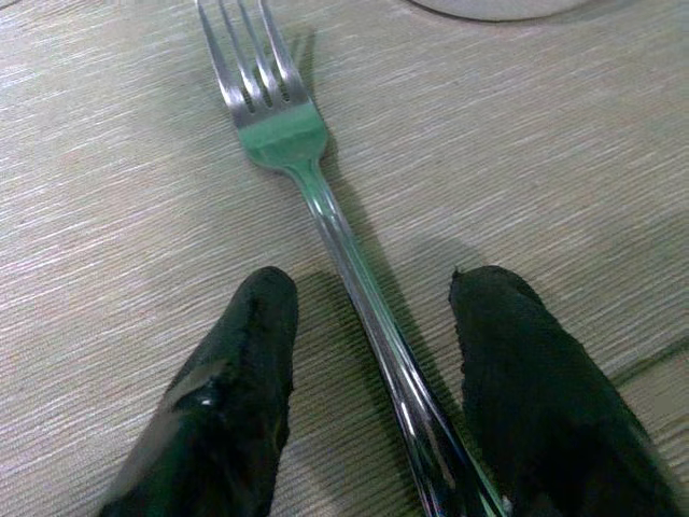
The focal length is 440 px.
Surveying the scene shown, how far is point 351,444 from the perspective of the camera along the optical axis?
93mm

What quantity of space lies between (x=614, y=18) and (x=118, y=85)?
6.51 inches

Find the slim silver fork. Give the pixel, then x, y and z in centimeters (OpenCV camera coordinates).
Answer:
(324, 206), at (-0.5, -1.2, 11.3)

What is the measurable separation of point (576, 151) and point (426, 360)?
0.075 metres

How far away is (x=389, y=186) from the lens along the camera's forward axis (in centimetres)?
12.2

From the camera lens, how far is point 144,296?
4.38 inches

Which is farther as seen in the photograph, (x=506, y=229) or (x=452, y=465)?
(x=506, y=229)

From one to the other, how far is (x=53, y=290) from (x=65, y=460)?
0.043m

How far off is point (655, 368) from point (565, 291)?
0.024 meters

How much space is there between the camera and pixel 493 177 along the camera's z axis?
4.77 inches

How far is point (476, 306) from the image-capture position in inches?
3.58

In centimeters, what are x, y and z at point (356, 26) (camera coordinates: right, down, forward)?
(0.4, -7.7, 14.8)

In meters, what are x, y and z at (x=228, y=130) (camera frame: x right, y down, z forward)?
(-0.036, -0.037, 0.134)

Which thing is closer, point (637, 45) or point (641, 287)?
point (641, 287)

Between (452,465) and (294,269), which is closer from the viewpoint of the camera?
(452,465)

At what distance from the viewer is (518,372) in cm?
7.2

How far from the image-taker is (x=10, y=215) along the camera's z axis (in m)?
0.124

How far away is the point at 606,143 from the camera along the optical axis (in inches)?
4.89
